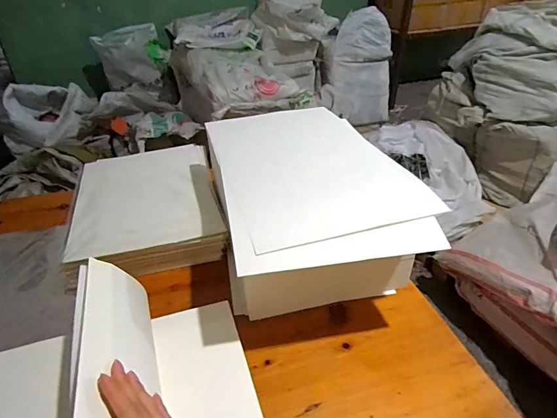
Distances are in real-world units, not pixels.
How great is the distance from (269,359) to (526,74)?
176.7 centimetres

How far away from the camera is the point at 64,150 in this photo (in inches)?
61.13

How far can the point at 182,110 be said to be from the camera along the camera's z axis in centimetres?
213.1

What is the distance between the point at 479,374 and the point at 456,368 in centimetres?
2.7

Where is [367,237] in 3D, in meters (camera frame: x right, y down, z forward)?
(0.112, 0.036, 0.476)

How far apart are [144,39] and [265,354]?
2174 millimetres

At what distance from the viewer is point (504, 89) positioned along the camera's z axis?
67.25 inches

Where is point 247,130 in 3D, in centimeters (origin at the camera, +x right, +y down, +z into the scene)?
(-6.2, -15.2, 71.3)

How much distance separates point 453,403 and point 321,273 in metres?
0.231

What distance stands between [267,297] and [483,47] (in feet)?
5.790

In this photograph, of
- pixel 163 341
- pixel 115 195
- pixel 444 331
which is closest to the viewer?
pixel 163 341

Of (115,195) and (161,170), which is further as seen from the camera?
(161,170)

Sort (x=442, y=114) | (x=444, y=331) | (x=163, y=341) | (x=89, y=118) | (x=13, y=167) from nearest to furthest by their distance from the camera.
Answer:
1. (x=163, y=341)
2. (x=444, y=331)
3. (x=13, y=167)
4. (x=89, y=118)
5. (x=442, y=114)

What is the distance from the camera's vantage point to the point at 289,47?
6.989 ft

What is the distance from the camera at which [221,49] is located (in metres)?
2.043

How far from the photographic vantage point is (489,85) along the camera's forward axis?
1.757 metres

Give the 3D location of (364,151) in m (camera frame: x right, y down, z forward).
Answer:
(0.144, -0.098, 0.641)

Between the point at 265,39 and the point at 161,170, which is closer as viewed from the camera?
the point at 161,170

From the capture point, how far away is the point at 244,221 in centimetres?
47.7

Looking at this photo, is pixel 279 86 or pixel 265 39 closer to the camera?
pixel 279 86

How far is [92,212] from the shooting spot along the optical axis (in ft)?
2.190

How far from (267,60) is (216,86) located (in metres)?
0.543

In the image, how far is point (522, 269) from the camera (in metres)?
1.207
